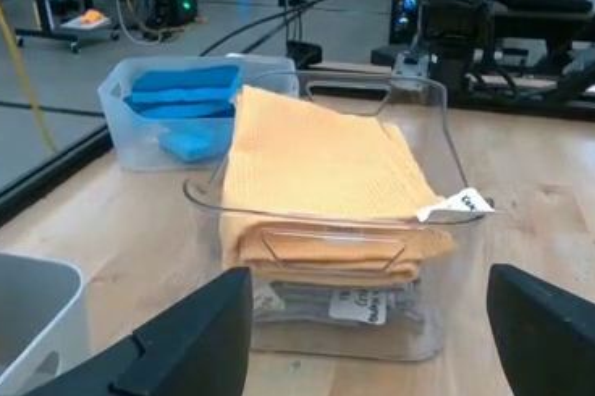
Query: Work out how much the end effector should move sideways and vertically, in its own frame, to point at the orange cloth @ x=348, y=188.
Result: right 0.3 inches, then down 2.0 inches
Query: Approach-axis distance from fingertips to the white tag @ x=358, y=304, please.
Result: 6.0 inches
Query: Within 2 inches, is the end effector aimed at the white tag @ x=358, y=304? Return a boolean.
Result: false
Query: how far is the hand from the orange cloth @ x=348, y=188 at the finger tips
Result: 8.1 inches
